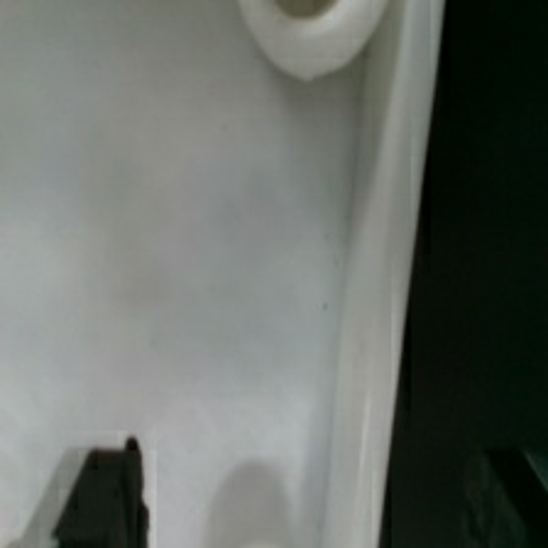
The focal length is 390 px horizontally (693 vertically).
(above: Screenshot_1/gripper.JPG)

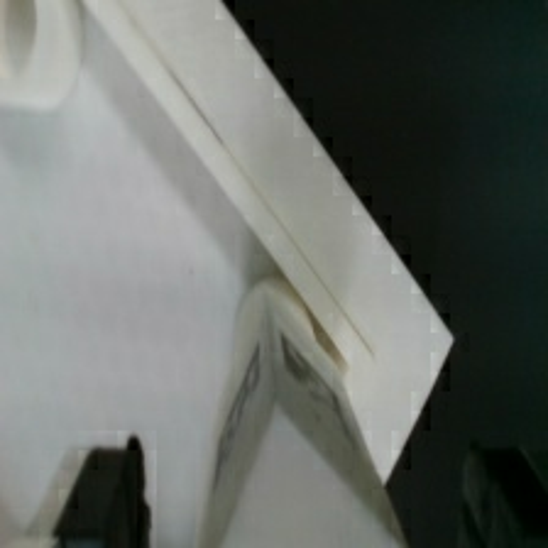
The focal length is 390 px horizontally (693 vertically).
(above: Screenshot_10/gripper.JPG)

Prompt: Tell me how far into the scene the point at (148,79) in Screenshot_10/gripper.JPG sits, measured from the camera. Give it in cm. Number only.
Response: 12.6

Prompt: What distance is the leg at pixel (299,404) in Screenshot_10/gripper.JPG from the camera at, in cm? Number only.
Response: 7.9

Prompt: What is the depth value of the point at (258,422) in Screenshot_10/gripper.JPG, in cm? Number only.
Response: 7.7

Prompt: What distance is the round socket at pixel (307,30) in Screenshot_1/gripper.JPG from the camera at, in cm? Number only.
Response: 8.3

